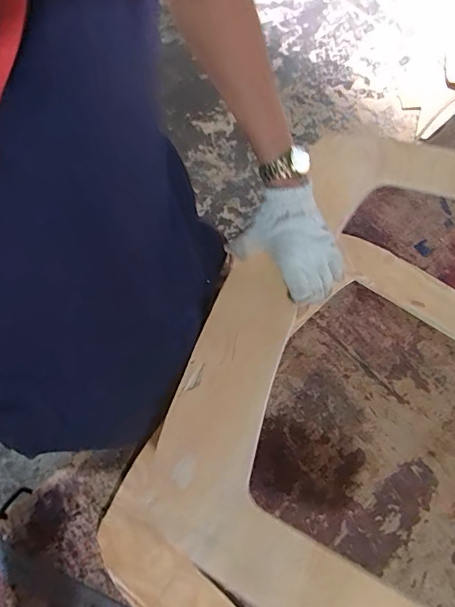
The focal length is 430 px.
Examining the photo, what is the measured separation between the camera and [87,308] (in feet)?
1.19

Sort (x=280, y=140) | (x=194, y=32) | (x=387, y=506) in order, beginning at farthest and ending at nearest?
(x=387, y=506), (x=280, y=140), (x=194, y=32)

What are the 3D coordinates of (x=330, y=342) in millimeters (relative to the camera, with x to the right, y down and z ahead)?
(156, 58, 646)

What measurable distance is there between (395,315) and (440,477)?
9.16 inches

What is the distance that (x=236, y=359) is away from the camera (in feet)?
1.75

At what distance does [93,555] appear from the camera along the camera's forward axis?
0.54 meters

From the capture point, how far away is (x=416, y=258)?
2.272ft

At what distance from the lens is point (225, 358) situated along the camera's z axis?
534 millimetres

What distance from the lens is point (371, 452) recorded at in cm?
58.4

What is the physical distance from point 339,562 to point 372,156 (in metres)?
0.51

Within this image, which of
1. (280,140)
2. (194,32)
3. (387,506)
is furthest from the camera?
(387,506)

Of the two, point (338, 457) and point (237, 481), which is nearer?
point (237, 481)

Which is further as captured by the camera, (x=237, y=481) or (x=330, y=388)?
(x=330, y=388)

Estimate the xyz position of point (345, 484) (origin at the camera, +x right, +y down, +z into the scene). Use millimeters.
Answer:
(157, 238, 571)

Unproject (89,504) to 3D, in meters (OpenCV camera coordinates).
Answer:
(-0.170, 0.249, 0.562)

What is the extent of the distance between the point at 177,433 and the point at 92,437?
0.12m

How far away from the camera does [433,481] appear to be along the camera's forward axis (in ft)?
1.87

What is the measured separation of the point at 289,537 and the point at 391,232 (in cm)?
50.0

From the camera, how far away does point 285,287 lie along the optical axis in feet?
1.78

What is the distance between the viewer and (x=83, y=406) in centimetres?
45.0

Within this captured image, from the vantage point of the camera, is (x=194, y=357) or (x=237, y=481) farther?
(x=194, y=357)

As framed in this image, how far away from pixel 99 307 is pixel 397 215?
1.860 ft

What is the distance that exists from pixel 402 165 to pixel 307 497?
47.6 cm
